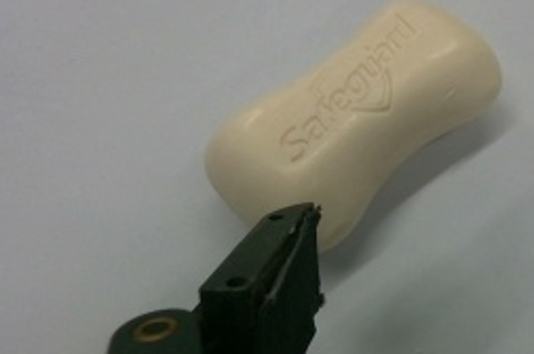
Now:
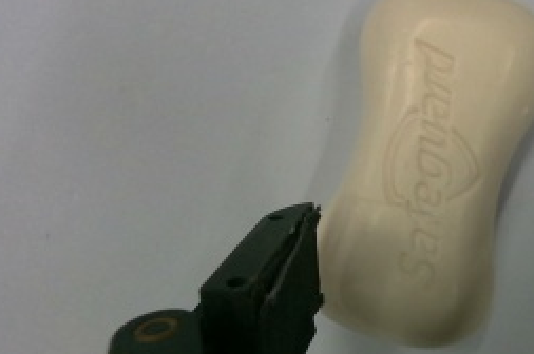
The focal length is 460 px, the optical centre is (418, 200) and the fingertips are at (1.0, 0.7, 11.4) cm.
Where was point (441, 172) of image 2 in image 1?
[360, 90]
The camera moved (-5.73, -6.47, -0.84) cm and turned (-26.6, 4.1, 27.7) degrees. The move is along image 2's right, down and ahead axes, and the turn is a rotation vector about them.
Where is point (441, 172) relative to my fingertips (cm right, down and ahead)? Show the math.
Match in image 1: (360, 90)
Lens distortion: small
With the camera's turn undone = (360, 90) rotated by (26.6, -4.1, -27.7) degrees = (192, -115)
Shift in y = -115 - 172 = -287 px
Pixels from centre = -115 - 200 = -315 px
Depth = (focal length × move down - pixels from centre × move ahead) / shift = (460 × (-6.47) - (-315) × (-0.84)) / (-287) = (-2976.2 - 264.6) / (-287) = -3240.8 / (-287) = 11.3 cm
Right of the camera = (x - centre x) × depth / focal length = (441 - 418) × 11.3 / 460 = 0.6 cm
Down from the camera = (y - centre y) × depth / focal length = (172 - 200) × 11.3 / 460 = -0.7 cm
Offset = (right, down, depth) - fingertips = (0.6, -0.7, 11.3) - (1.0, 0.7, 11.4) = (-0.4, -1.4, -0.1) cm
Would closing now pinch that exact spot? maybe
